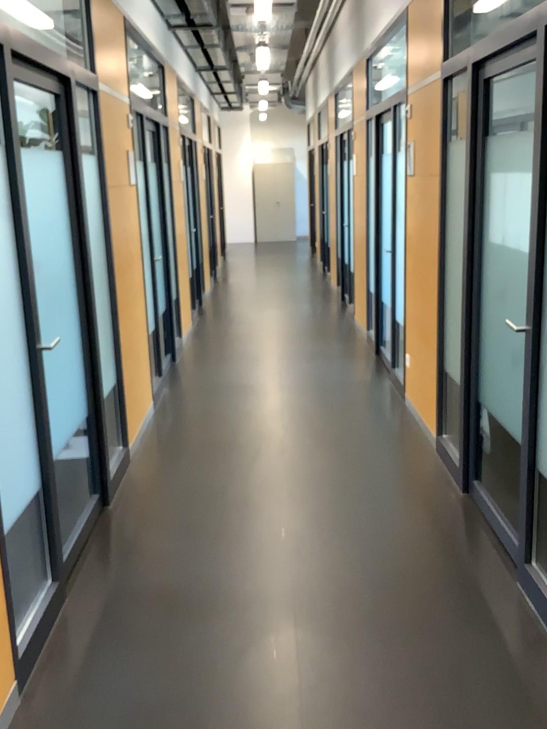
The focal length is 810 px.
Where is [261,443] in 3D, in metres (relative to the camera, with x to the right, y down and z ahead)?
(-0.07, 0.48, 4.92)

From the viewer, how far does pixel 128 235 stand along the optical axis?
4690mm

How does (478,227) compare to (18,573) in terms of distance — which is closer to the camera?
(18,573)

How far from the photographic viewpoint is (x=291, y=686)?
2623mm

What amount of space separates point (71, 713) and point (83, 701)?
6 cm

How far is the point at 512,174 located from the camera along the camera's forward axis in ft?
10.5

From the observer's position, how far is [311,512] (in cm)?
394

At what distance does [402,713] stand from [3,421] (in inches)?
60.4

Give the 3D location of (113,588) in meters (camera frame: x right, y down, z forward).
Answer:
(-0.64, 0.90, 3.27)

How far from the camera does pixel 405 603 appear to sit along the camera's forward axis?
3095 millimetres

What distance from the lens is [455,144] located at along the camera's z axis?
395cm

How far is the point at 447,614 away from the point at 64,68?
106 inches

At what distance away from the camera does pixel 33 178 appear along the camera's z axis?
379 centimetres

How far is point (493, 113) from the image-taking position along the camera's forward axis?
344 cm

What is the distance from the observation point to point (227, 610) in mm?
3086

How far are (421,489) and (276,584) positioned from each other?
123 cm

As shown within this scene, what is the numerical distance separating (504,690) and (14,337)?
1972 millimetres

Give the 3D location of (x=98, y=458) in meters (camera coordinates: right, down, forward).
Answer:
(-0.93, 0.50, 4.32)

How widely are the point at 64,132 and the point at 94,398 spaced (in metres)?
1.44
